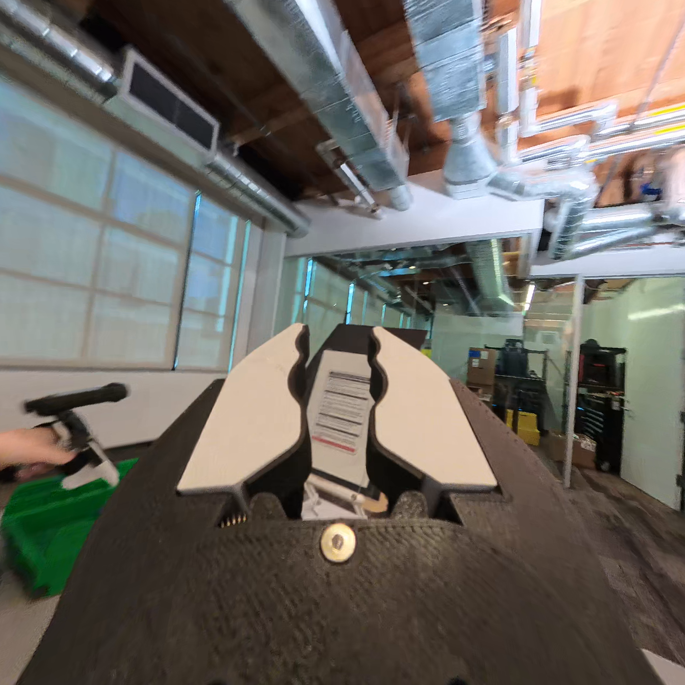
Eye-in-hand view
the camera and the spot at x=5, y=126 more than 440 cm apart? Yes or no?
no
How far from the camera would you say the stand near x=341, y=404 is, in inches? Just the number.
27.0
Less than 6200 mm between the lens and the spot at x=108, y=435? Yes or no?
yes
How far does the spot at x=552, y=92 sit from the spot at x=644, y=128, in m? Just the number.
0.724
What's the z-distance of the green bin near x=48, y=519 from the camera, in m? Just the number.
0.557
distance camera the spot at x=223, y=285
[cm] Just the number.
364.5
